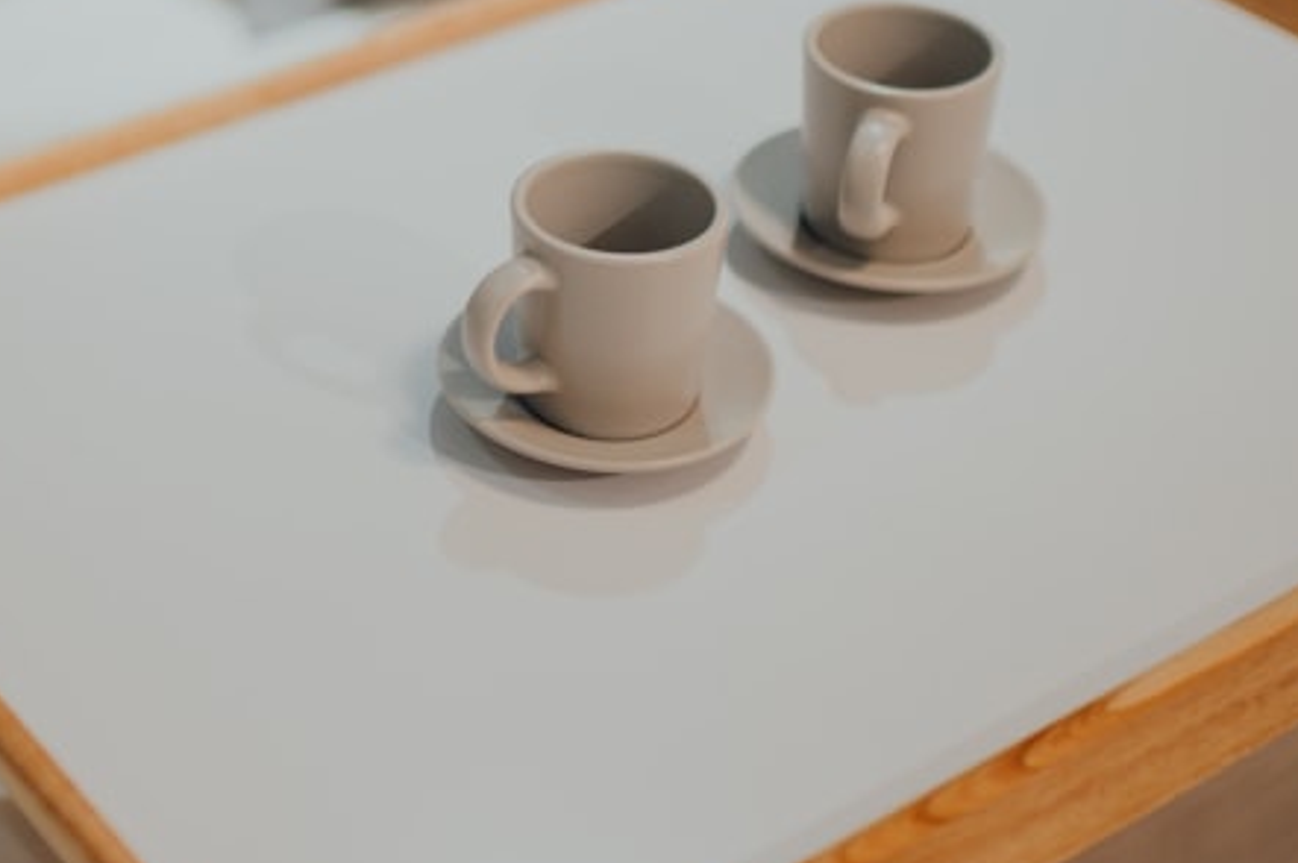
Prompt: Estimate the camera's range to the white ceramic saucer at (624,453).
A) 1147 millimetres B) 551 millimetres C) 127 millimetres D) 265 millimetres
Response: A

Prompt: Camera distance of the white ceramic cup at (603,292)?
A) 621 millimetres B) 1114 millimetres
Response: B

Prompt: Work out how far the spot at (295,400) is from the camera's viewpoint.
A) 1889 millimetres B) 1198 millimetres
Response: B

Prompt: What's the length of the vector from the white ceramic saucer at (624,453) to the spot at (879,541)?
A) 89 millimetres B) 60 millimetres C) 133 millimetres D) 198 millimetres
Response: A

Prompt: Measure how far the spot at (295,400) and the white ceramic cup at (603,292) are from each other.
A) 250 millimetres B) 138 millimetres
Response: B

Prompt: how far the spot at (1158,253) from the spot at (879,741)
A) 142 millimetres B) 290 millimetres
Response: B

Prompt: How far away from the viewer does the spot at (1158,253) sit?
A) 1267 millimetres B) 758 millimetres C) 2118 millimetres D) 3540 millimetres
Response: A

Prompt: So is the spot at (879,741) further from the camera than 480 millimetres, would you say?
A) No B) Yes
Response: B

